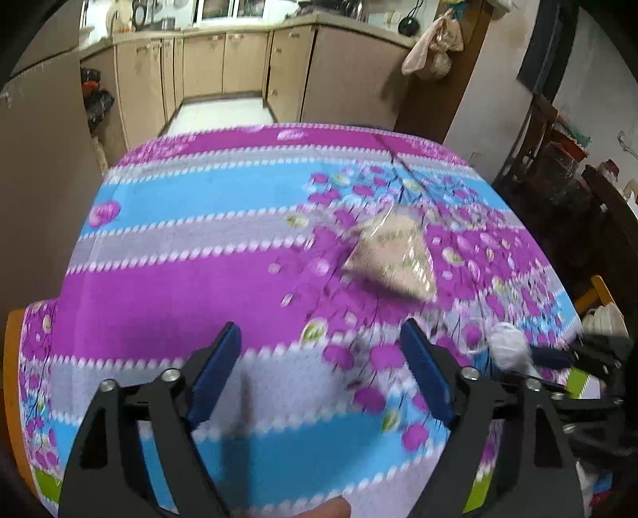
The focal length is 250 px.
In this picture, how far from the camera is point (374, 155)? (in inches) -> 11.7 inches
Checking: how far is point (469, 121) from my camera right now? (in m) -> 0.830 meters
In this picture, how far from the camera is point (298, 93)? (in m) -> 0.905 meters
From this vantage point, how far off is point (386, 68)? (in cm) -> 81.0 centimeters
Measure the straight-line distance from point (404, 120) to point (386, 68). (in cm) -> 29.5 centimeters
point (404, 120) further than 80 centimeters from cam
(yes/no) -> yes
